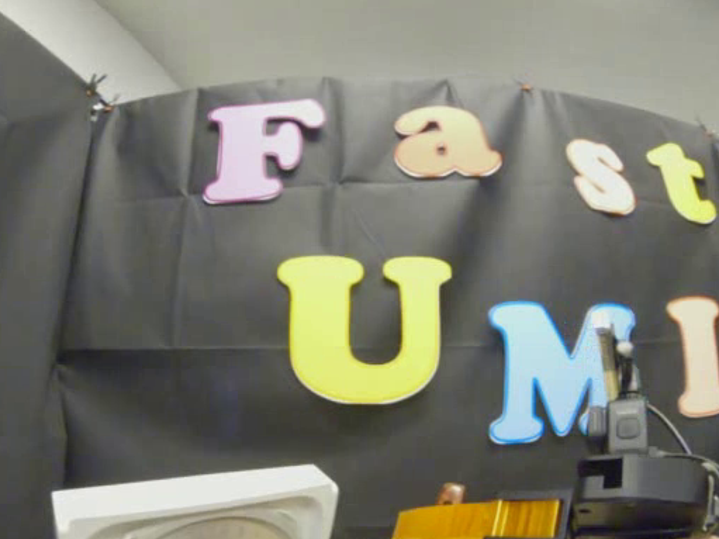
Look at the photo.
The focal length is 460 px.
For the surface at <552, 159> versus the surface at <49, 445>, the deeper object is the surface at <552, 159>.
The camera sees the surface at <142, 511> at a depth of 223 mm.
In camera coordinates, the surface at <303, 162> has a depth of 1088 mm.
